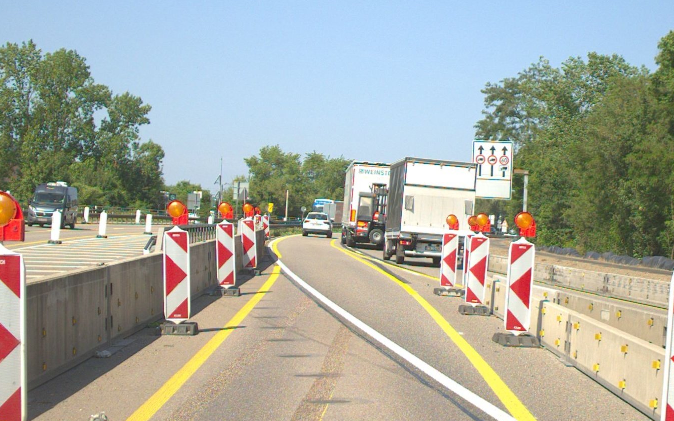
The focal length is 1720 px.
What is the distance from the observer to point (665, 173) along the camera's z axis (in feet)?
241

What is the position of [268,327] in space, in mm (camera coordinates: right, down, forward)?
(-817, 1390, 20506)

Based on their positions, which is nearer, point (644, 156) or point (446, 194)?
point (446, 194)

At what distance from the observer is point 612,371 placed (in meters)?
15.3

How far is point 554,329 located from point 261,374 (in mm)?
5430

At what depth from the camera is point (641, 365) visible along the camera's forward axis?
45.9ft

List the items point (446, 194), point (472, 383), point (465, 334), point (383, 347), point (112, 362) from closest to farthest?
point (472, 383) → point (112, 362) → point (383, 347) → point (465, 334) → point (446, 194)

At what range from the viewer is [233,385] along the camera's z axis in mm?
14213

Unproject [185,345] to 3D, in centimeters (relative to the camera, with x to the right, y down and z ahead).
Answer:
(-161, 142, 1826)

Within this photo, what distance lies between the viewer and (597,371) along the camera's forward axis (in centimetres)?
1649

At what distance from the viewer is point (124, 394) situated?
13.7m

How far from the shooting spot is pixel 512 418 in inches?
480

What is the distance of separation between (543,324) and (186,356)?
16.4ft

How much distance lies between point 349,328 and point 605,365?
5881 millimetres

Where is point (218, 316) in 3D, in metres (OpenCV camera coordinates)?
(-1.58, 1.39, 22.89)

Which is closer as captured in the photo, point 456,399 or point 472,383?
point 456,399

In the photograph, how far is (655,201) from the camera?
250 ft

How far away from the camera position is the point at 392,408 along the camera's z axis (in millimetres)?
12710

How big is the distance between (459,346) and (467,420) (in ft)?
22.0

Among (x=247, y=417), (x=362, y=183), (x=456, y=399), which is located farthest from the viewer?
(x=362, y=183)

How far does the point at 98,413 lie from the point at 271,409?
125 centimetres

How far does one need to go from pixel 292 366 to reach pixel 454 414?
146 inches

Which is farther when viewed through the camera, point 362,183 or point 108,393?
point 362,183
